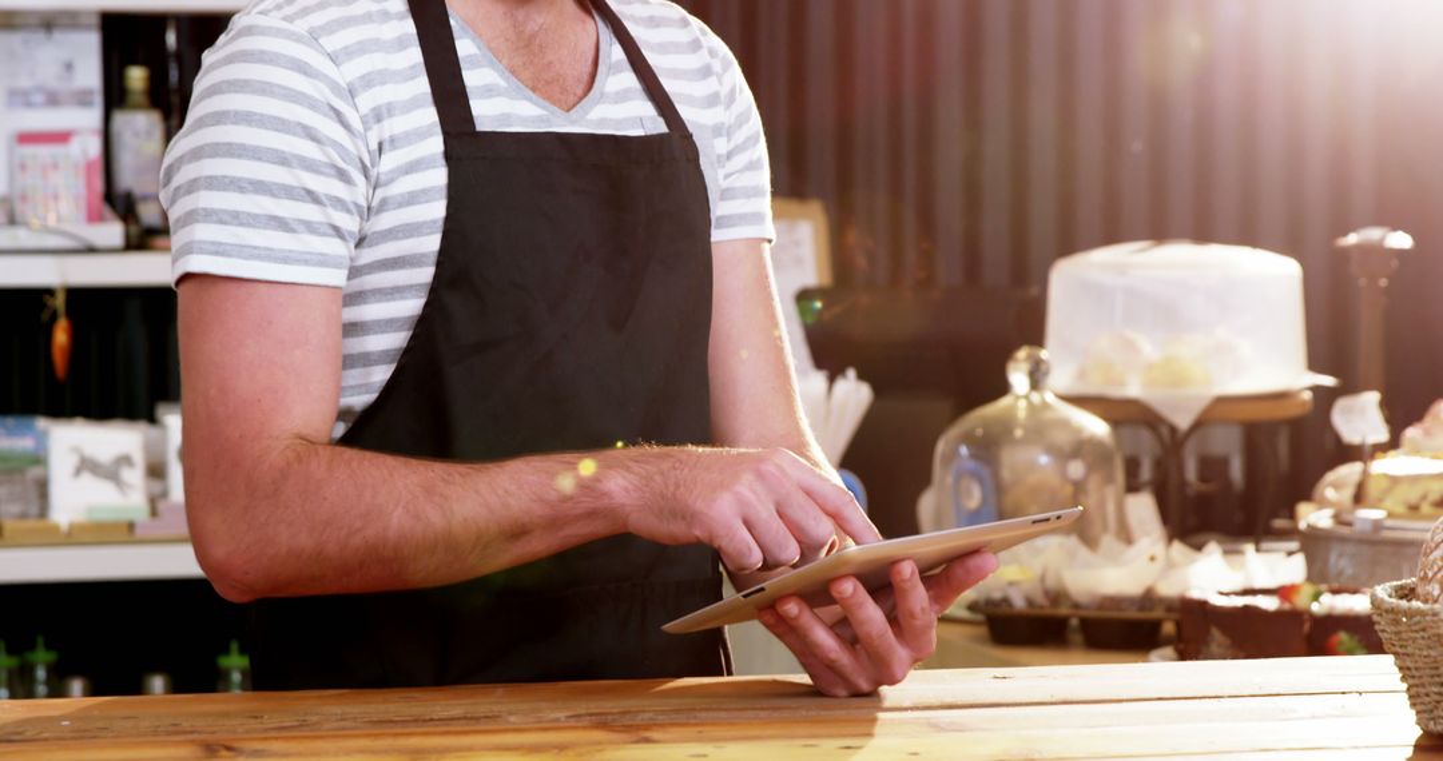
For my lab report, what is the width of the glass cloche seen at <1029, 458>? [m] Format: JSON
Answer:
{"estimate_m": 0.183}
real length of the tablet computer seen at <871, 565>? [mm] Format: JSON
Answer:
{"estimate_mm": 267}
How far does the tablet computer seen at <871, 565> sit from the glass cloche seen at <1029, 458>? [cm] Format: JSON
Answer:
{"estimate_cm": 98.5}
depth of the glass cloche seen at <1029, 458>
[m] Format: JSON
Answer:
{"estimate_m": 2.625}
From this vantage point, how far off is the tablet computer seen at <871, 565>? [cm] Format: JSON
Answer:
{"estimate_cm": 166.3}
